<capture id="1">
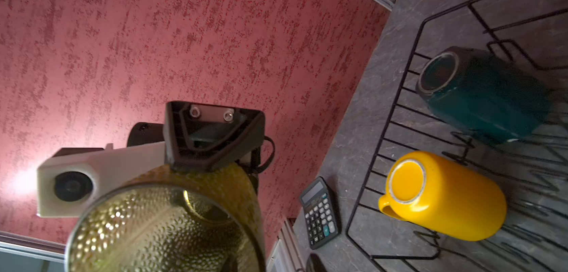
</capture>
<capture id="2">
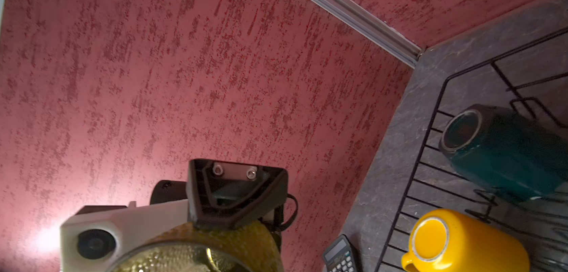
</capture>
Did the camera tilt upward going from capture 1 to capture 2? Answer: yes
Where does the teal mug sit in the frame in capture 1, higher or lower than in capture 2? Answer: higher
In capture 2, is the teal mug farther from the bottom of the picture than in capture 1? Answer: no
